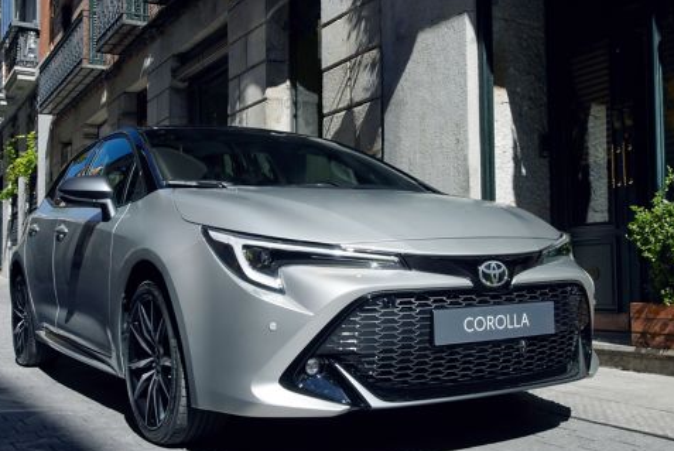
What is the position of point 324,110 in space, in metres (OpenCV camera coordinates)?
(-0.14, -1.29, 9.72)

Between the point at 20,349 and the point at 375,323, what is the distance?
12.5 feet

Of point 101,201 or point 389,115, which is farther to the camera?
point 389,115

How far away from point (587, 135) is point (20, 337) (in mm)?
4712

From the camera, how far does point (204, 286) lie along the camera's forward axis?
3182mm

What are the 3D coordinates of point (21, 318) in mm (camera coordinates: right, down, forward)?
(-2189, 648, 5941)

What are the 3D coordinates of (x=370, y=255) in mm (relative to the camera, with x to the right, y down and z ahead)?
(121, 106, 3074)

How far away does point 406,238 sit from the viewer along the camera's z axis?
3.17 m

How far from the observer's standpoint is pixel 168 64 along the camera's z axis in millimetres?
14430

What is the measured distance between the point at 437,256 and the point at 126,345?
153cm

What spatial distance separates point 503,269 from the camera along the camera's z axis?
3239 millimetres

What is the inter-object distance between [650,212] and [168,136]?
316cm

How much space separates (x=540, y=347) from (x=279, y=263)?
1.12 metres

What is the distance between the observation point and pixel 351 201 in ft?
11.9

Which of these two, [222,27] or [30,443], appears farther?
[222,27]

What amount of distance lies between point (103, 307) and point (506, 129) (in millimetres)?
4299

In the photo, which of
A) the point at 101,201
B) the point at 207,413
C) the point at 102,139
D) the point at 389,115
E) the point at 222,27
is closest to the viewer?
the point at 207,413

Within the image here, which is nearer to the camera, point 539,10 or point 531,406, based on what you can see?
point 531,406

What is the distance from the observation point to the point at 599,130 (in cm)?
704

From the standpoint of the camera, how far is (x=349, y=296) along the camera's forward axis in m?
2.98

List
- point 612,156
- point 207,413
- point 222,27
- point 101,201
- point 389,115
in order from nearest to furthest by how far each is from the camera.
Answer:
point 207,413 → point 101,201 → point 612,156 → point 389,115 → point 222,27

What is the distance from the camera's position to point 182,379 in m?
3.32

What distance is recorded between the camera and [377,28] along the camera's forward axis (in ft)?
28.4
